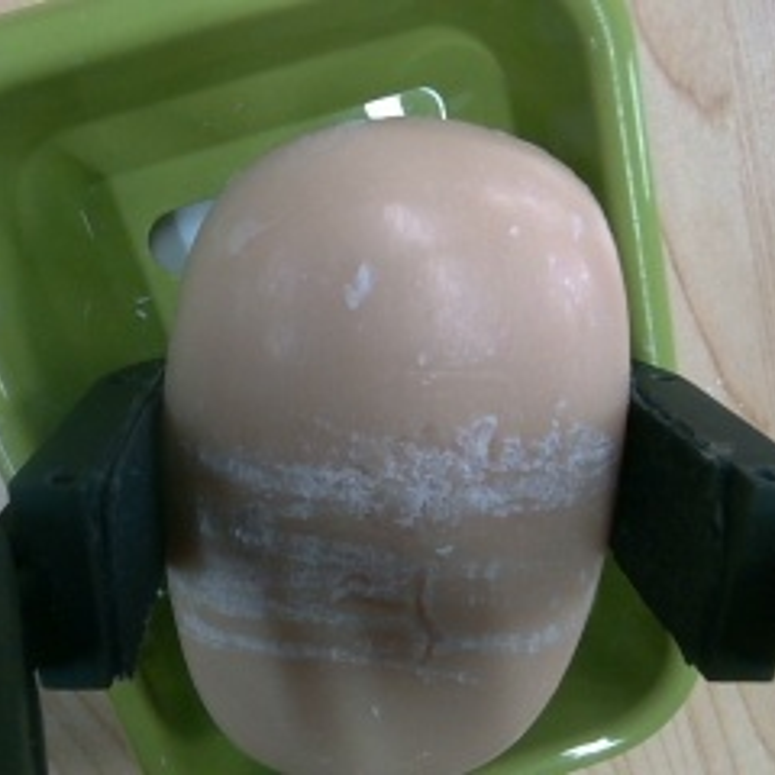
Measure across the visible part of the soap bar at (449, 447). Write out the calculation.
Actual size ~ 5.2 cm
Edges: (166, 447), (618, 447)
Size in pixels = 618 - 166 = 452 px
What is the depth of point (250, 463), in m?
0.07
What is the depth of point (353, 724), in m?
0.08
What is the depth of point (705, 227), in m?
0.13
